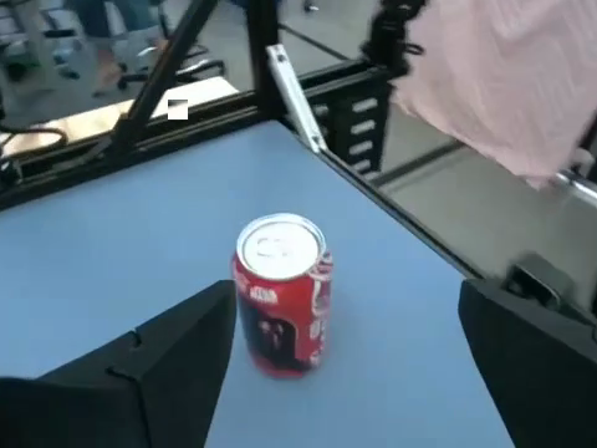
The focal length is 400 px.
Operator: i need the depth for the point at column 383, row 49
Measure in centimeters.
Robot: 68.7
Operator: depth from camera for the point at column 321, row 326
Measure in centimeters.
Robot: 28.4
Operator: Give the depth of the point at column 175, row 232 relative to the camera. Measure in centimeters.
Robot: 45.9
